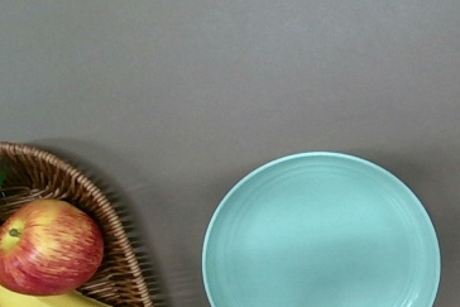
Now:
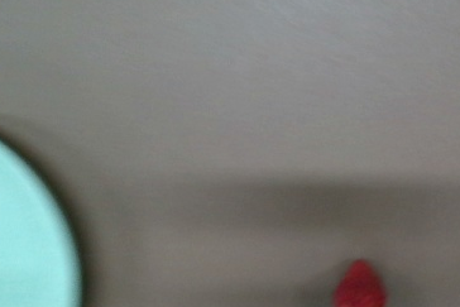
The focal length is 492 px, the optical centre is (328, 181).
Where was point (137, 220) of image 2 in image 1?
out of view
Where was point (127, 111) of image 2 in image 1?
[450, 129]
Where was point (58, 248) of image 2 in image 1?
[429, 230]
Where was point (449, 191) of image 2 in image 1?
out of view
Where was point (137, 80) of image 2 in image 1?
[455, 106]
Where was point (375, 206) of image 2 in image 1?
out of view
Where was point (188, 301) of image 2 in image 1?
out of view
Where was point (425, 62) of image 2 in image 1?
out of view
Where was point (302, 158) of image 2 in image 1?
out of view
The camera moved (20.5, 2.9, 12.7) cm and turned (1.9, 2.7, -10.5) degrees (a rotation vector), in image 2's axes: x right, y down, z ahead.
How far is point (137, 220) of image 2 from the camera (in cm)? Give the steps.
Same point in image 1: out of view, so can't triangulate
Depth by eye ≈ 29.7 cm
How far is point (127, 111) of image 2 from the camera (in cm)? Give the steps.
Same point in image 1: (450, 129)
Lens distortion: small
With the camera's turn undone = (450, 129) rotated by (-1.9, -2.7, 10.5) degrees = (431, 167)
Shift in x = 431 − 127 = 304 px
Pixels from centre = 431 − 328 = 103 px
Depth = (focal length × move right − pixels from centre × move ahead) ÷ shift = (492 × 20.5 − 103 × 12.7) ÷ 304 = (10086 − 1308.1) ÷ 304 = 8777.9 ÷ 304 = 28.9 cm
